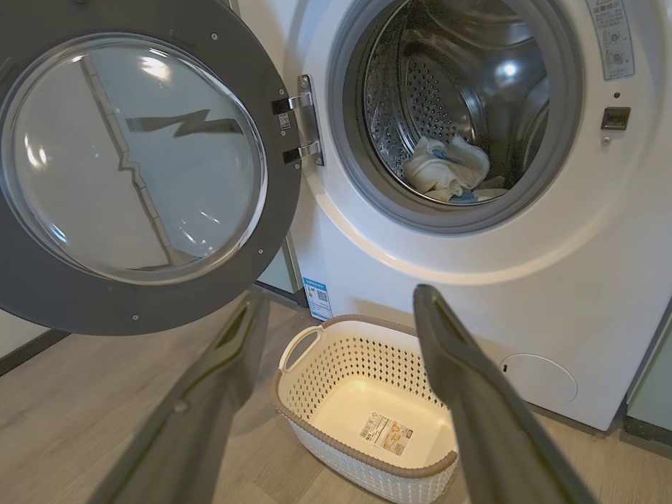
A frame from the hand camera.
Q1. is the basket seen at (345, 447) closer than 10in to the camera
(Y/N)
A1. N

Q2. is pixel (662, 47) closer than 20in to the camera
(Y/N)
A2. Y

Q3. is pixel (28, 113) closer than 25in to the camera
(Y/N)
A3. Y

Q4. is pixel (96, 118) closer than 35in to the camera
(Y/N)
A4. Y

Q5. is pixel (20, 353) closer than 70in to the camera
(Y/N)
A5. Y

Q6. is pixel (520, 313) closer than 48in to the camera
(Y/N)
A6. Y

